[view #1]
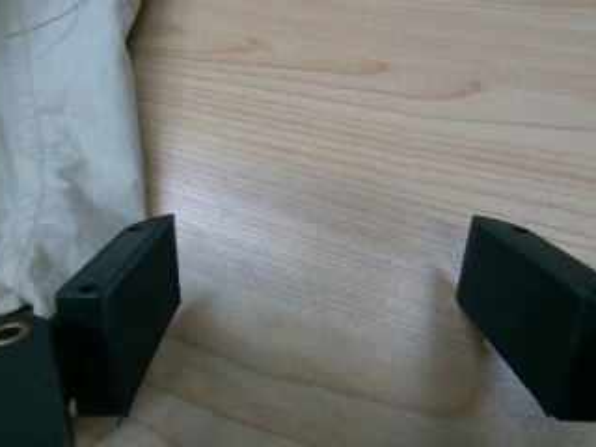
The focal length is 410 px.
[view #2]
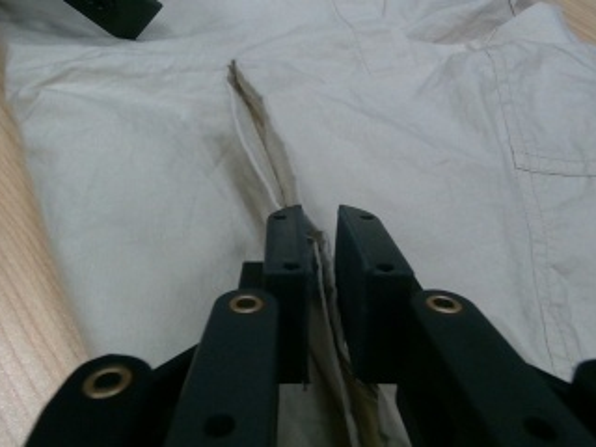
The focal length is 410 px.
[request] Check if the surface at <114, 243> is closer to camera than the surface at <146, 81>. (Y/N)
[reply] Y.
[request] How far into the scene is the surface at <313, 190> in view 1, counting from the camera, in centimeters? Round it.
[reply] 12 cm.
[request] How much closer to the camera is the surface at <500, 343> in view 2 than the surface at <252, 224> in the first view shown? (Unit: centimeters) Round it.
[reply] 5 cm.
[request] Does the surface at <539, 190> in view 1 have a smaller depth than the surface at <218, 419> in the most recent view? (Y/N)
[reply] N.
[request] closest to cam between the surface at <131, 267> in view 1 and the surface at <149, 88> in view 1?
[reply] The surface at <131, 267> in view 1.
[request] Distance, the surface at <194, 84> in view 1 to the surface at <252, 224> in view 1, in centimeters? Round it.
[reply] 6 cm.
